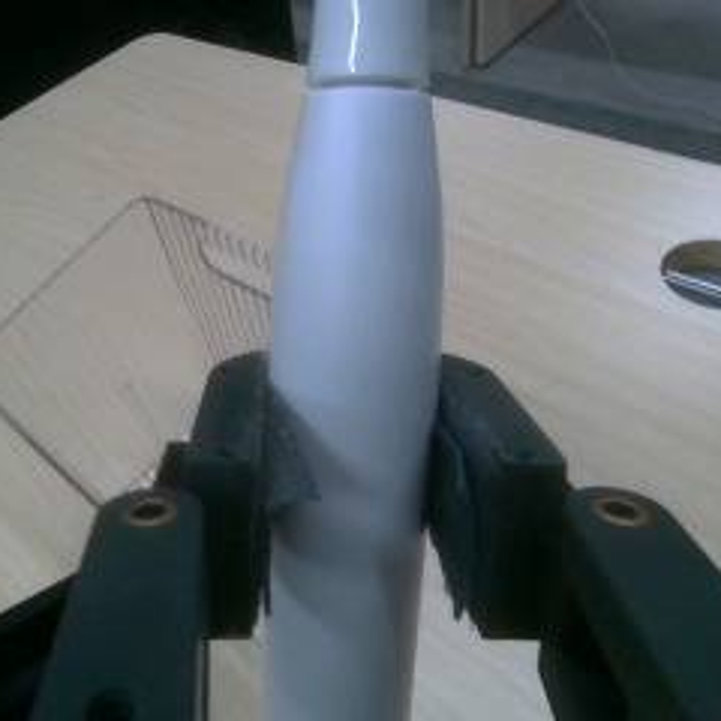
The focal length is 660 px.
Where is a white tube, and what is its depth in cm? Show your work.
Location: (352, 358)
Opposite edges: (282, 402), (432, 404)
Size in the image = sqrt((432 - 282)^2 + (404 - 402)^2) = 150 px
True size ≈ 2.0 cm
Depth = focal length * true size / size in the image = 660 * 2.0 / 150 = 8.8 cm
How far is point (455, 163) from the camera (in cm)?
41.2
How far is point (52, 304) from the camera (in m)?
0.231
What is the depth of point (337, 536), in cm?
8.7
